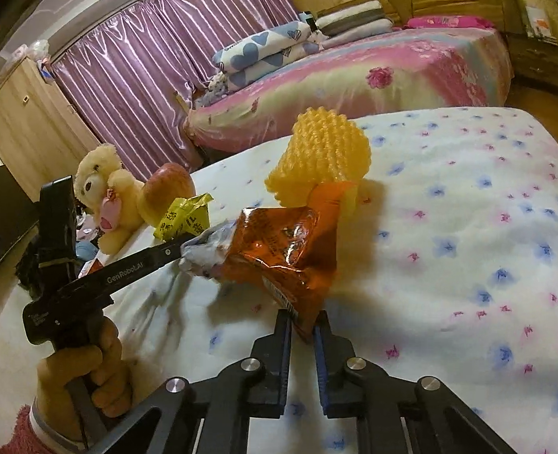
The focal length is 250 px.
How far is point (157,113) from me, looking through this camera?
1798 millimetres.

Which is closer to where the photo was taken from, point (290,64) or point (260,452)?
Point (260,452).

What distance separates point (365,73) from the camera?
429 millimetres.

